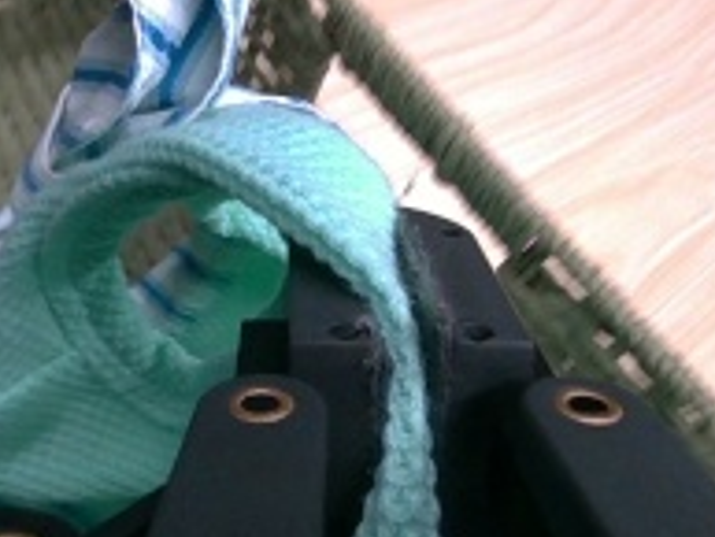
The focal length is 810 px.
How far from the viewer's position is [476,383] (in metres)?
0.08

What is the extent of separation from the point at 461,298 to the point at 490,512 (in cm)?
2.2

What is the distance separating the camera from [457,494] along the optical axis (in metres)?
0.08

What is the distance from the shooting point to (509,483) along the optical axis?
0.08 m

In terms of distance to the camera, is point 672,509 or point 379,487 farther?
point 379,487

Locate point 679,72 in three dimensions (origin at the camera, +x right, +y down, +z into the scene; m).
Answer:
(0.180, -0.111, 0.459)

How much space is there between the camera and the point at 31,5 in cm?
33.7

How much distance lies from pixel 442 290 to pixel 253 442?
32mm

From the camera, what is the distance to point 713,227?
0.40 m

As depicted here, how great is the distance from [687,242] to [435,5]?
6.89 inches

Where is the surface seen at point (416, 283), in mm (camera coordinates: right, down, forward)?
(7, 2, 93)

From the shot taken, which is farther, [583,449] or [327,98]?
[327,98]

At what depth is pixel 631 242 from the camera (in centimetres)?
37.5

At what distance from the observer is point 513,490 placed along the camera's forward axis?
0.08 m

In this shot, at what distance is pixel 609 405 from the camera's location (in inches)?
2.97

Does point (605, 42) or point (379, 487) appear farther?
point (605, 42)

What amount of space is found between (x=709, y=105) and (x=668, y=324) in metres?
0.16
